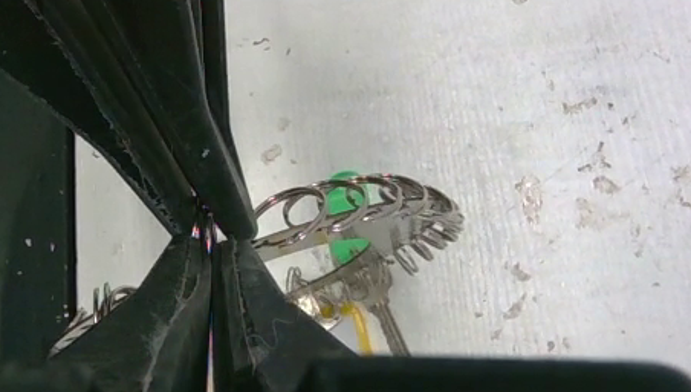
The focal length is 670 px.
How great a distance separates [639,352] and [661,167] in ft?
0.270

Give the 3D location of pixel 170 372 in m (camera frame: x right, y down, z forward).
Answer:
(-0.021, 0.021, 0.076)

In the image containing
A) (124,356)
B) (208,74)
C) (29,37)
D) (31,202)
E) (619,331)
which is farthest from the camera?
(31,202)

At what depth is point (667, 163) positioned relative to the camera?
1.067 ft

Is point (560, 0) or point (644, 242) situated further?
point (560, 0)

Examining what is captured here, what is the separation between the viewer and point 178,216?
14.3 centimetres

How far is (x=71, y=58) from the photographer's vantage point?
0.374ft

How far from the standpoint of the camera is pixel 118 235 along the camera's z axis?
333 mm

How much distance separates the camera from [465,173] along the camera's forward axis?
1.082 feet

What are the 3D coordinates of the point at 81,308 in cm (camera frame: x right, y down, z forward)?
(-13.6, 5.8, 32.6)

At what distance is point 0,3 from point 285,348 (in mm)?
75

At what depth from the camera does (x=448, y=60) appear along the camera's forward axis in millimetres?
342

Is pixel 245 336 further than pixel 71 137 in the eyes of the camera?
No

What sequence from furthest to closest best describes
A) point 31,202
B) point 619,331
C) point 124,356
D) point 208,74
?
point 31,202, point 619,331, point 208,74, point 124,356

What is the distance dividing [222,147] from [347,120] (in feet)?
0.667

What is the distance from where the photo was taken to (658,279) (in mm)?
315

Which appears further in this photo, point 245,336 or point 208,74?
point 208,74

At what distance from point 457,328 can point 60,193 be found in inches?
8.36

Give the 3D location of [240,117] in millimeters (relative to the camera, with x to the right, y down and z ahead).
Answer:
(-55, -41, 343)

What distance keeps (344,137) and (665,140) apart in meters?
0.143

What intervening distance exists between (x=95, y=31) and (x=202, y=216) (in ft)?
0.164

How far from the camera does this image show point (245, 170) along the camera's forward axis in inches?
13.23

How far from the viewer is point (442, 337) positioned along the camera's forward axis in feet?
1.031
